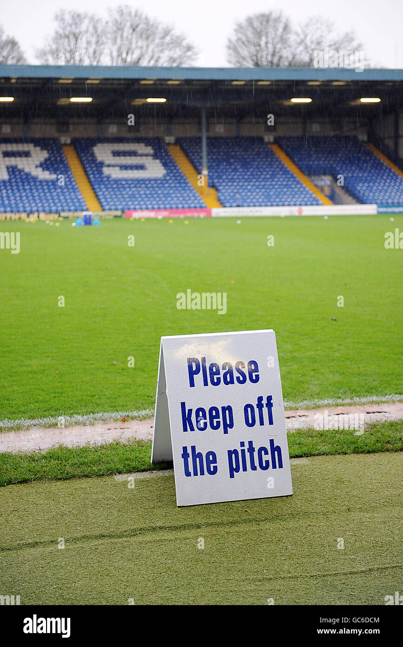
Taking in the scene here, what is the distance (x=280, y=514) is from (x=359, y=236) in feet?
65.1

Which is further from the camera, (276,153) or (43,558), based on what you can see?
(276,153)

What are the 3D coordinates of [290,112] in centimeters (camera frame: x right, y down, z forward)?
(658, -1567, 4581)

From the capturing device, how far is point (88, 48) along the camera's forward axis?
164 feet

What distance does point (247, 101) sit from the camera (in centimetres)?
4144

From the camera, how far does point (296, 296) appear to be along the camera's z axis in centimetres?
1233

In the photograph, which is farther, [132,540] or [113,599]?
[132,540]

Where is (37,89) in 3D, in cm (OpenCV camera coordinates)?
(-940, -1347, 3547)

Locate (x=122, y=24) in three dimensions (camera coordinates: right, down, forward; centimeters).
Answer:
(-654, -2475, 5116)

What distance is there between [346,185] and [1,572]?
4196 cm

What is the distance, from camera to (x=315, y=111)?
150 ft

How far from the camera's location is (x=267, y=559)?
3760mm

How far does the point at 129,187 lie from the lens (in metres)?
39.7

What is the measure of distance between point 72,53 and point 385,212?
29.1 m

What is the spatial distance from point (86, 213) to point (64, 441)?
25.9 meters

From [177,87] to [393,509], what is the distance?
119ft

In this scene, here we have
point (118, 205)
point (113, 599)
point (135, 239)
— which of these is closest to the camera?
point (113, 599)

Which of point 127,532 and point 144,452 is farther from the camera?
point 144,452

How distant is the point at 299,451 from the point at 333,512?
113 cm

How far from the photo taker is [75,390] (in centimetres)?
717

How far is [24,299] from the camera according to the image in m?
12.2

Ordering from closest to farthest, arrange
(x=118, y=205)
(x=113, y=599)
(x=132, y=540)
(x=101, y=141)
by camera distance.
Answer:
(x=113, y=599) < (x=132, y=540) < (x=118, y=205) < (x=101, y=141)

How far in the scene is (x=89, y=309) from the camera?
11336 mm
